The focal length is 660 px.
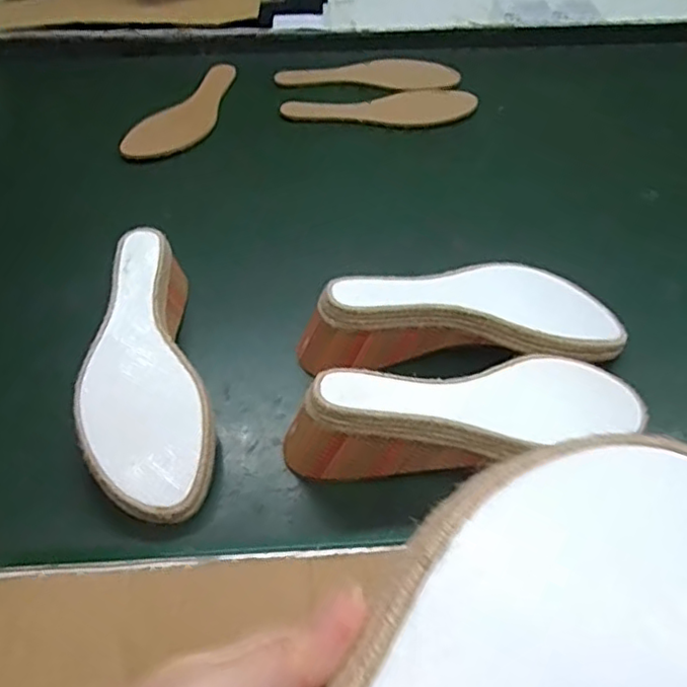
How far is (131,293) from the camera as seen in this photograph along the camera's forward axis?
0.506 m

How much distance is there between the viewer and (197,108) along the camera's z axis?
2.711 feet

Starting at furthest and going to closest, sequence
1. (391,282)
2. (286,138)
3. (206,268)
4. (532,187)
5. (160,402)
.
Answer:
(286,138) → (532,187) → (206,268) → (391,282) → (160,402)

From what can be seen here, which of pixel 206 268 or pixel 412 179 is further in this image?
pixel 412 179

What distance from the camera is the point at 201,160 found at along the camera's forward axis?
0.748 m

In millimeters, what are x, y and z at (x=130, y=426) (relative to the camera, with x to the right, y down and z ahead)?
(-143, 55, 443)

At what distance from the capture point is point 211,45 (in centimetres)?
94.2

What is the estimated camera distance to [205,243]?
25.29 inches

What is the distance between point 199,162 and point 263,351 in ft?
0.983

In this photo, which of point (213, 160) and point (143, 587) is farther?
point (213, 160)

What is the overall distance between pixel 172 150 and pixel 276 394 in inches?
14.99

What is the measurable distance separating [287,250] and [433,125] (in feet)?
0.906

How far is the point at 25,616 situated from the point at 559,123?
731mm

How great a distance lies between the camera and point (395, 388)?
1.437ft

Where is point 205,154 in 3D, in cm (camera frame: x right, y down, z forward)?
(-15.8, -21.6, 75.7)

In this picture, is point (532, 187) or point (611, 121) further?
point (611, 121)

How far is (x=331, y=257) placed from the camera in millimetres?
648

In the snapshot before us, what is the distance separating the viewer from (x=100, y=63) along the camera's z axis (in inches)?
36.18

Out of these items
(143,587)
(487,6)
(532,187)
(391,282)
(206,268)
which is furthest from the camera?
(487,6)

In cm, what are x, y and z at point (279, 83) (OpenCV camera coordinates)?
(-8.4, -33.8, 86.0)

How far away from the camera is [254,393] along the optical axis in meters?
0.517

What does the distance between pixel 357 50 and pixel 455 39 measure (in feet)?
0.470

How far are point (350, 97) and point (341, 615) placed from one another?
754 millimetres
